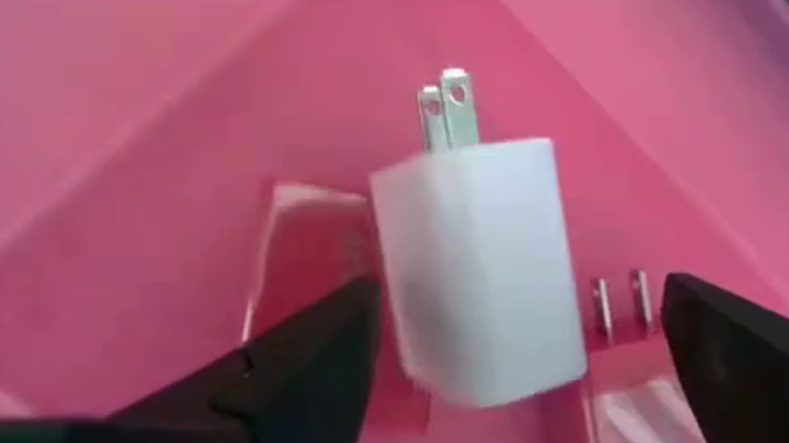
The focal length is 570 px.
Question: How much up-down offset separates the white plug block located at (468, 208) from the TCP's approach line in the tool frame? I need it in inches.
Answer: up by 0.8 inches

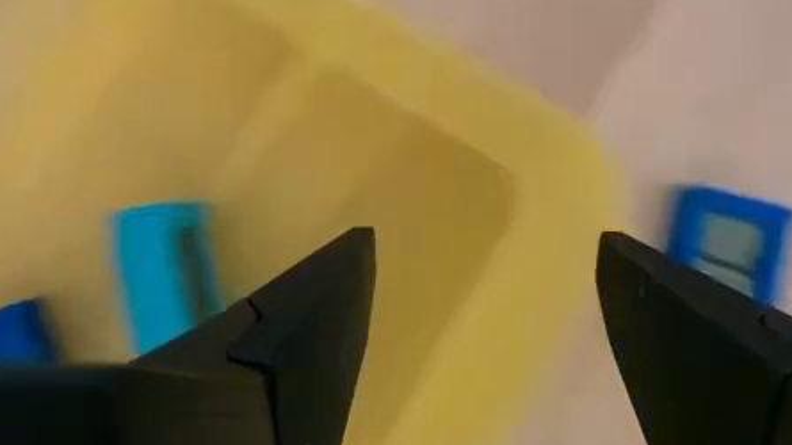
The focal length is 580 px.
Question: How much up-down offset separates the solid blue block located at (4, 337) from the TCP's approach line in the tool frame?
1: up by 2.1 inches
2: down by 2.1 inches
Answer: 2

